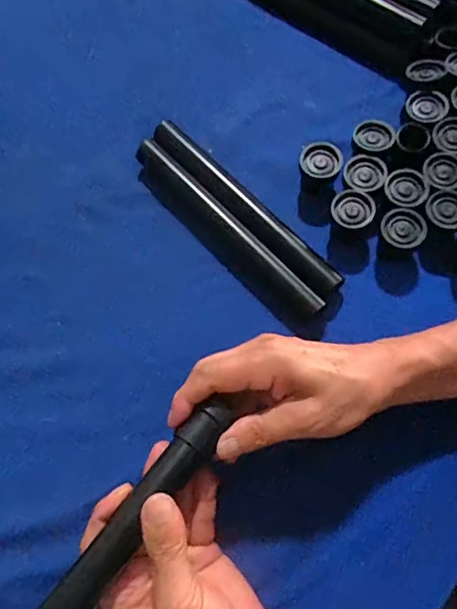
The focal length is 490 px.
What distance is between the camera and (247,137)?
1.562 feet

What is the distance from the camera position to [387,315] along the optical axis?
402mm

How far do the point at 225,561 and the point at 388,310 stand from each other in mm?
230

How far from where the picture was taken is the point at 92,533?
0.296 m

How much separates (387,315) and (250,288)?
115 millimetres

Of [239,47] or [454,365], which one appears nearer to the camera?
[454,365]

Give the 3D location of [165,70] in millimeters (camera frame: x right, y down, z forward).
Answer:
(-63, -234, 509)

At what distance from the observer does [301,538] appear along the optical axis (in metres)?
0.357

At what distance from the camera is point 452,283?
409 millimetres

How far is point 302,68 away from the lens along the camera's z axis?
490 millimetres

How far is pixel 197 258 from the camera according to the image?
0.429m

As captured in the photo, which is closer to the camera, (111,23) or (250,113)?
(250,113)

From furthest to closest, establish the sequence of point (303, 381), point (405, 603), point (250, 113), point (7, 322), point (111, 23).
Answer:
1. point (111, 23)
2. point (250, 113)
3. point (7, 322)
4. point (405, 603)
5. point (303, 381)

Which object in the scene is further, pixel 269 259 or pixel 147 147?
pixel 147 147

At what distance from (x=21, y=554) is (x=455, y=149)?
0.469 metres

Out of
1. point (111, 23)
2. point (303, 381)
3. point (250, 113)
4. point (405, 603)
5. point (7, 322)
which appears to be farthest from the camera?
point (111, 23)

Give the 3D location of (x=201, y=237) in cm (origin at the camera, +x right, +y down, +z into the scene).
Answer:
(-2.3, -5.7, 43.4)

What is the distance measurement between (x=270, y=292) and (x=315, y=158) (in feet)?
0.399

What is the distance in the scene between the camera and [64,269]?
17.27 inches

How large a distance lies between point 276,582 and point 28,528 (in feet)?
0.617

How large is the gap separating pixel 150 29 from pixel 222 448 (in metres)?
0.432

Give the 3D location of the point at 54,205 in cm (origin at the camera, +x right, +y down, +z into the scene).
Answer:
(-16.0, -9.1, 46.3)

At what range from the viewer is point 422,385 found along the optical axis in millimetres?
328
